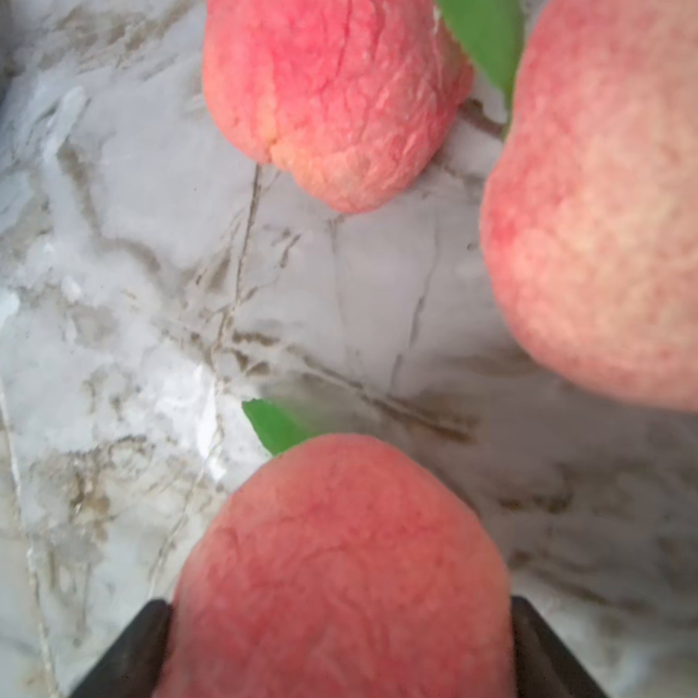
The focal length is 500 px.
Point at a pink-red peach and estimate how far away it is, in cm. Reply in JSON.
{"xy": [340, 676], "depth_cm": 6.5}
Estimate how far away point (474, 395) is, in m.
0.131
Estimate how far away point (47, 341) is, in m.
0.192
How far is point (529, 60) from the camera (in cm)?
7.0
